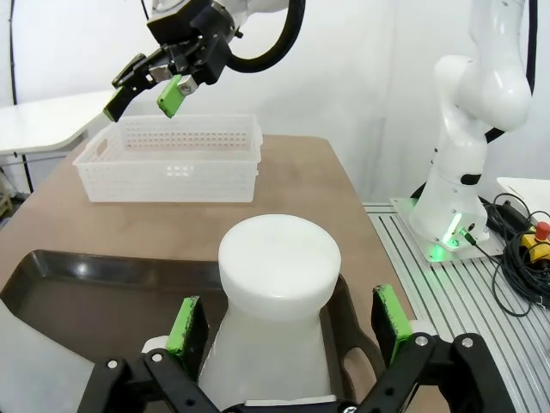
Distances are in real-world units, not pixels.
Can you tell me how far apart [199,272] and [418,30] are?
147.4 cm

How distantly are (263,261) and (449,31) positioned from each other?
163.8cm

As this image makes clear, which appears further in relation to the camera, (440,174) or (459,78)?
(440,174)

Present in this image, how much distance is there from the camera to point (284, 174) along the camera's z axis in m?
0.552

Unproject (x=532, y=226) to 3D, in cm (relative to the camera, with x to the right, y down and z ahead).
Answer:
(76.7, 4.8, 70.1)

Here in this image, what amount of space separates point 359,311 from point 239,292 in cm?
24.4

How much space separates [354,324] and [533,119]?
5.826 ft

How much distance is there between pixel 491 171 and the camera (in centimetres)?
140.4

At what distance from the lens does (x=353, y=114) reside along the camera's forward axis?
1.405 m

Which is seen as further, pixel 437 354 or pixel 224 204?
pixel 224 204

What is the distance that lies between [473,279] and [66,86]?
163.1cm

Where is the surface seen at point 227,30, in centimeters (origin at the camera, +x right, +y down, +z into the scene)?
(-5.6, -21.1, 32.2)

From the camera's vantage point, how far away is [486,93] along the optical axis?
16.97 inches

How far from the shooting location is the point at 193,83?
0.885 feet

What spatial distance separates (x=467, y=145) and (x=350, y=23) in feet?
3.036

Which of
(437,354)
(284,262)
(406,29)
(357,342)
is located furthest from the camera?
(406,29)

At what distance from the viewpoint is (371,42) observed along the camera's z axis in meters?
1.224

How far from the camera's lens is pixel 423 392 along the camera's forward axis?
23.3 centimetres

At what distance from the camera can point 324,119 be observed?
4.596ft

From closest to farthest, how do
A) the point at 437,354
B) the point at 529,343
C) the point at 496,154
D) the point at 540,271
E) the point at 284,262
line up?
the point at 437,354, the point at 284,262, the point at 529,343, the point at 540,271, the point at 496,154

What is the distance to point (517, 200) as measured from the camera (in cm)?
76.5

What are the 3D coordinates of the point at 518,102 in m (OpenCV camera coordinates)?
(0.423, -0.187, 0.398)

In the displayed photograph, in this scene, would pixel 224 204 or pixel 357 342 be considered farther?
pixel 224 204
